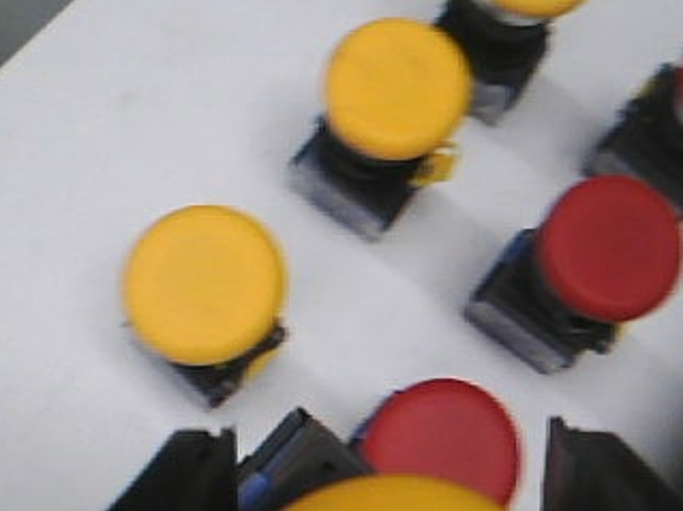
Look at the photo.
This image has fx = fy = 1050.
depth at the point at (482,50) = 31.5 centimetres
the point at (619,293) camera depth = 25.6 centimetres
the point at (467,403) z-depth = 24.4 centimetres
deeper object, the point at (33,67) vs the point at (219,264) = the point at (33,67)
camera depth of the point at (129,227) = 32.5 centimetres
